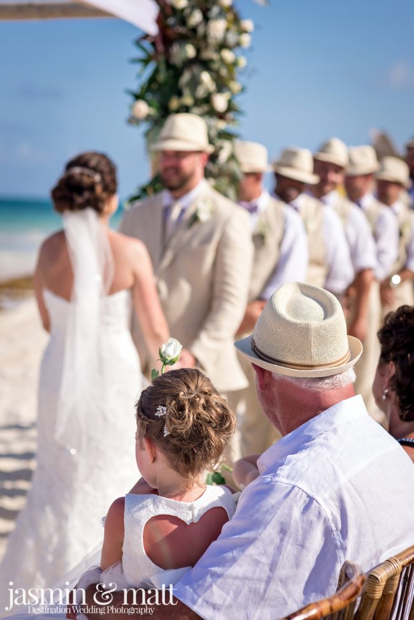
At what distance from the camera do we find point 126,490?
397 centimetres

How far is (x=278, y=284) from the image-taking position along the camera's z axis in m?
5.54

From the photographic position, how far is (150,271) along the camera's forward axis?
3.96 m

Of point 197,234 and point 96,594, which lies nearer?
point 96,594

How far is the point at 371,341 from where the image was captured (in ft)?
22.3

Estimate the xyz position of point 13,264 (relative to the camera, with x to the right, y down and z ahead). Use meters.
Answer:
(-9.61, -2.25, 34.19)

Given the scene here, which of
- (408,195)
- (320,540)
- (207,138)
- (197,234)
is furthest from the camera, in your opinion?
(408,195)

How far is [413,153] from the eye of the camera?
8.66 metres

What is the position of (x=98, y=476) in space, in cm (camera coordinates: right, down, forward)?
(-62, 95, 393)

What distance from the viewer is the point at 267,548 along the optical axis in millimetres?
1625

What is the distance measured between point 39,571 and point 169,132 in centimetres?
294

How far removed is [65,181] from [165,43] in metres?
2.00

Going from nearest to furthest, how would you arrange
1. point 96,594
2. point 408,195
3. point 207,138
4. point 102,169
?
1. point 96,594
2. point 102,169
3. point 207,138
4. point 408,195

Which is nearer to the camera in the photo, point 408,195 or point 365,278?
point 365,278

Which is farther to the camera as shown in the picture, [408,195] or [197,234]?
[408,195]

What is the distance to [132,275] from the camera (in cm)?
391

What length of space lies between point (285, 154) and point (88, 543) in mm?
4302

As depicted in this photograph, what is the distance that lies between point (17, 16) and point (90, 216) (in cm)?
291

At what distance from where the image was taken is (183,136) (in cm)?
473

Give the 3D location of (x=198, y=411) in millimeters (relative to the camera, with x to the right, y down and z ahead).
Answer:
(-23, 276, 1875)

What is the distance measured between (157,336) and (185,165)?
142cm

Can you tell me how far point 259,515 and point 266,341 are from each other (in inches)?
22.3

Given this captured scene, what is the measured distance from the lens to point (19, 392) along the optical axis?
29.5ft
